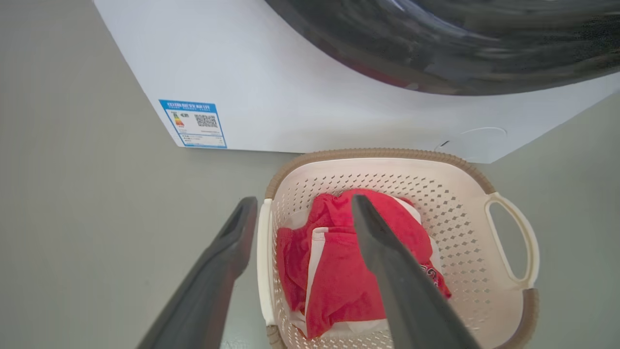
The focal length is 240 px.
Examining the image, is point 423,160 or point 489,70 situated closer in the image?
point 489,70

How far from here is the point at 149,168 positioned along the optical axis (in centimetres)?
40.1

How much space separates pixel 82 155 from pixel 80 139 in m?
0.035

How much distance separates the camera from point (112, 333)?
0.974 feet

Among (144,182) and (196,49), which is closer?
(196,49)

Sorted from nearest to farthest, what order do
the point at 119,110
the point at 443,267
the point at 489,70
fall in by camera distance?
1. the point at 489,70
2. the point at 443,267
3. the point at 119,110

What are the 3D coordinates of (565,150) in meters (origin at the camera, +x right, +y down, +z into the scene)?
(0.674, -0.043, 0.575)

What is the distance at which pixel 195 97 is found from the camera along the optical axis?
0.979ft

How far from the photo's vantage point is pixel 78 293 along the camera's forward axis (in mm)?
309

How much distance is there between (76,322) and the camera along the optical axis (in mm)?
295

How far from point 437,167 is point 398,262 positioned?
30.7 centimetres

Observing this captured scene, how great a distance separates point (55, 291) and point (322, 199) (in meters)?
0.397

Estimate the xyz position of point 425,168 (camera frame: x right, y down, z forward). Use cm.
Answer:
(16.7, 0.3, 33.4)

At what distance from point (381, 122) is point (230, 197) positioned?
0.271 metres

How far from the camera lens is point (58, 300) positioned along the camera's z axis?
30.1 cm

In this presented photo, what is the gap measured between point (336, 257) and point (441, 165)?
19.2 cm

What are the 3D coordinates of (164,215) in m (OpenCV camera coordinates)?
(-0.227, 0.077, 0.372)

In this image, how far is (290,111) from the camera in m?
0.323

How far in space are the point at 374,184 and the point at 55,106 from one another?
602mm

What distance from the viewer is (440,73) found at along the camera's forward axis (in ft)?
0.728

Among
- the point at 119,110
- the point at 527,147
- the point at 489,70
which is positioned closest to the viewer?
the point at 489,70

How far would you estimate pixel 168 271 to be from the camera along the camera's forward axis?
338mm

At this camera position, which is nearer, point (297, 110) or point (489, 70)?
point (489, 70)
